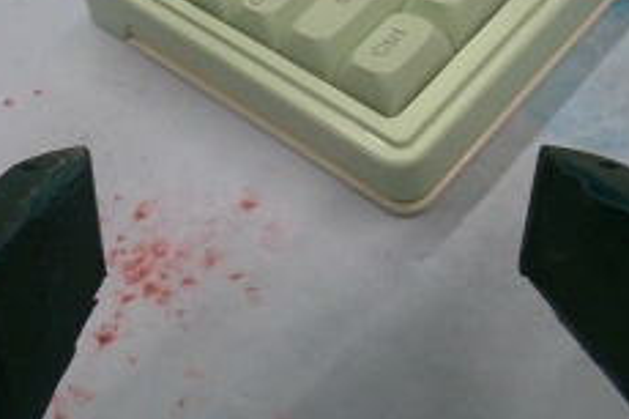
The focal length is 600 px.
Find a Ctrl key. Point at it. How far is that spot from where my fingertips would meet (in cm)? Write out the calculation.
Where the fingertips would meet: at (308, 196), depth ≈ 10.8 cm
Ctrl key: at (400, 56), depth ≈ 13.0 cm
Ahead = object depth - fingertip depth = 13.0 - 10.8 = 2.2 cm
Right of the fingertips ≈ 2.1 cm
Down from the fingertips ≈ -3.2 cm
Distance = sqrt(ahead^2 + right^2 + down^2) = sqrt(2.2^2 + 2.1^2 + (-3.2)^2) = 4.4 cm
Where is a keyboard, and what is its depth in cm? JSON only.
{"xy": [373, 17], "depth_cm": 14.0}
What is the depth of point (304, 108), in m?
0.141
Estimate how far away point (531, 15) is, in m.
0.136
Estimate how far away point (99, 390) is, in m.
0.144
